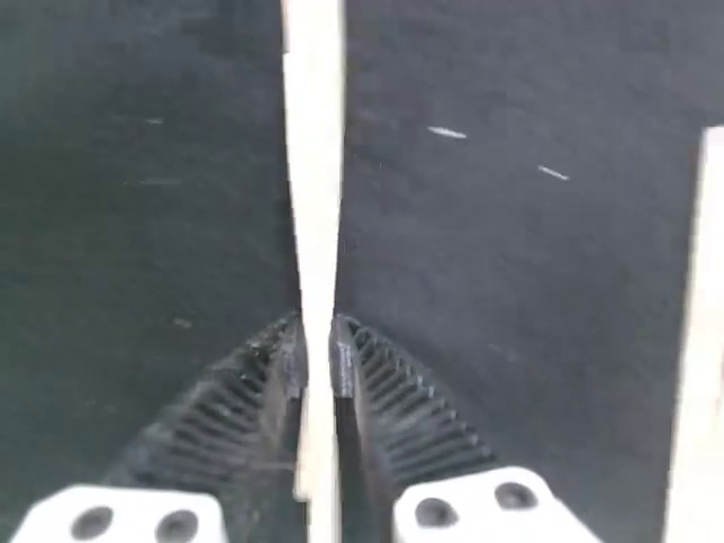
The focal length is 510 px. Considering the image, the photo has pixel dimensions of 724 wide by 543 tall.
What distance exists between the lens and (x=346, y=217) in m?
0.120

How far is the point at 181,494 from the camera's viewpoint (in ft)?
0.248

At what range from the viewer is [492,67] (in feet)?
0.369

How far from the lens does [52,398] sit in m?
0.130

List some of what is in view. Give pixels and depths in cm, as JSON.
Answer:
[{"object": "black table", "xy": [137, 226], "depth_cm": 11.9}, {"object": "single chopstick", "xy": [313, 170], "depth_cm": 11.7}, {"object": "pale strip", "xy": [700, 341], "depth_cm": 13.0}]

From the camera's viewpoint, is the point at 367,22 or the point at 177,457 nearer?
the point at 177,457

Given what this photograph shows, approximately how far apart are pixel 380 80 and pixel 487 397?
0.082m

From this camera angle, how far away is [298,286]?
12.3cm

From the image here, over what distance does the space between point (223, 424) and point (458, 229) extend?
0.068m

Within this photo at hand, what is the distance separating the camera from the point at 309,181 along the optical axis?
0.385 feet

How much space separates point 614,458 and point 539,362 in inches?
1.43

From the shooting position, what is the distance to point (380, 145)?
0.116m

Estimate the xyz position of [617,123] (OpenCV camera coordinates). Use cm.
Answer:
(5.9, -3.2, 11.6)

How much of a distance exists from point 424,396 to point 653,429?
7.7 centimetres

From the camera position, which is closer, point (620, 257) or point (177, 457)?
point (177, 457)

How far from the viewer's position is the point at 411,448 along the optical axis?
0.292ft

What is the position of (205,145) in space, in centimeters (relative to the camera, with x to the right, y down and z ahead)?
(-3.4, -2.7, 11.5)
